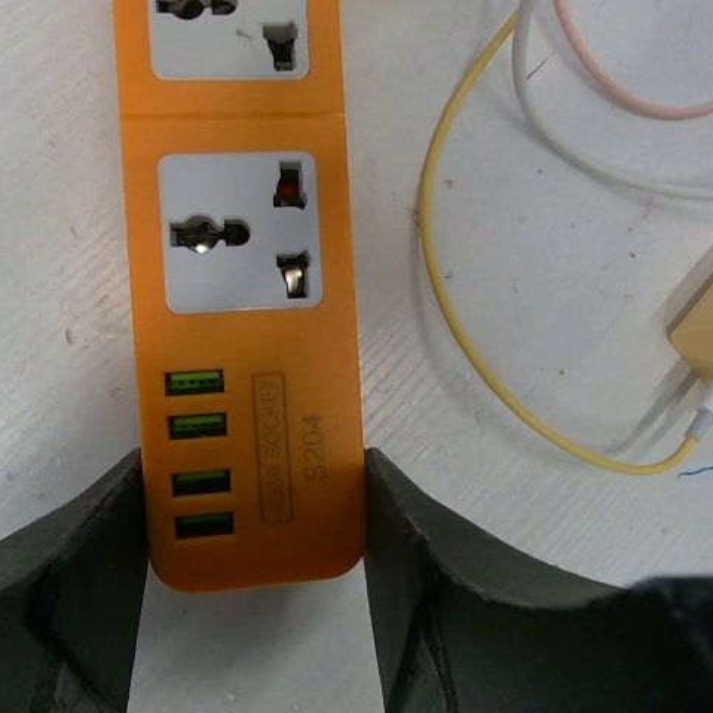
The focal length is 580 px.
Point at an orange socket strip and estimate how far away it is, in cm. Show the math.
Location: (256, 504)
Edges: (230, 80), (259, 586)
Size in the image = sqrt((259 - 230)**2 + (586 - 80)**2) = 507 px
Real size ~ 11.0 cm
Depth = focal length * real size / size in the image = 580 * 11.0 / 507 = 12.6 cm
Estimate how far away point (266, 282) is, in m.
0.13
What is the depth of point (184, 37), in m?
0.12
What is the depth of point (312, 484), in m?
0.13
